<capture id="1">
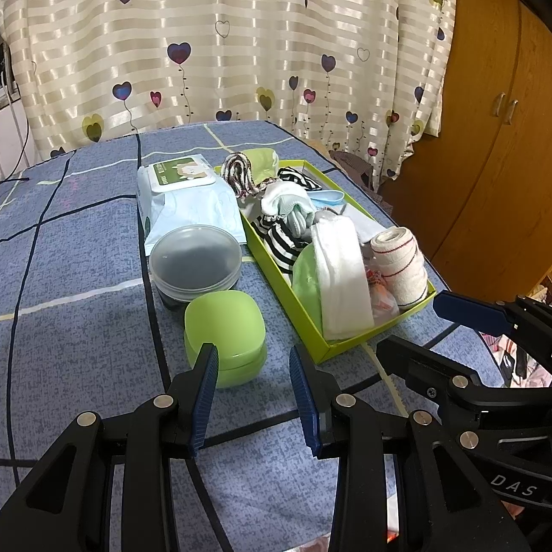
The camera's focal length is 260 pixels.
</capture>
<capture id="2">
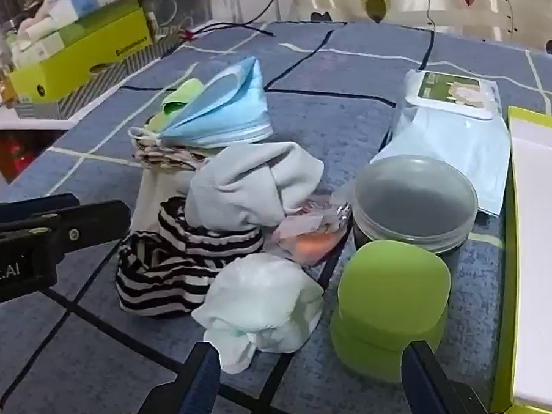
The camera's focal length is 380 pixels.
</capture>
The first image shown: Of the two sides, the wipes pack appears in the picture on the left.
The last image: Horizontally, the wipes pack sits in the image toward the right.
